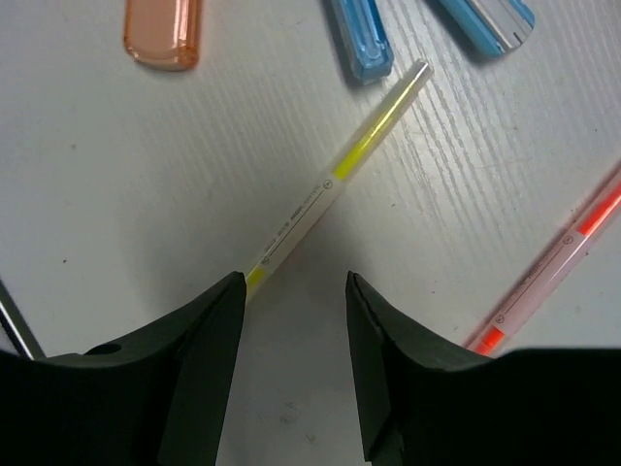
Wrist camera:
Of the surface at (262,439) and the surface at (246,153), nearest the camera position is the surface at (246,153).
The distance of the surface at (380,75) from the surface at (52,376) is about 13 centimetres.
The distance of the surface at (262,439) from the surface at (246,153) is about 13 centimetres.
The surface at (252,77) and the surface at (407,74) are 6 centimetres apart.
